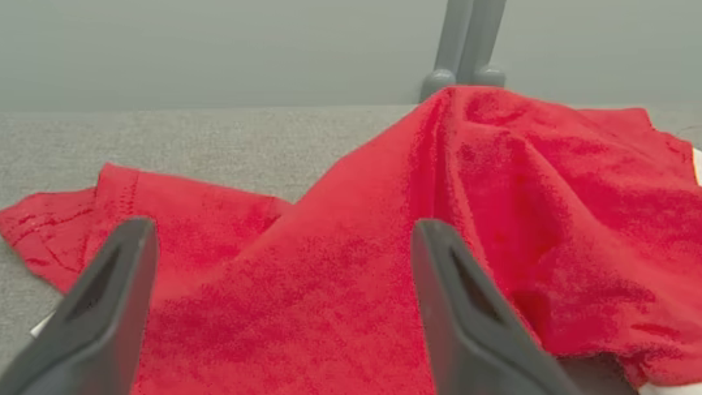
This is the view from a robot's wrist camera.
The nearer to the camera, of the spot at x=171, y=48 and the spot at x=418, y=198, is the spot at x=418, y=198.
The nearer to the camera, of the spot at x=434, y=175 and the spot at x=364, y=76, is the spot at x=434, y=175.
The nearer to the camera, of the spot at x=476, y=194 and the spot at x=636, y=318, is the spot at x=636, y=318.
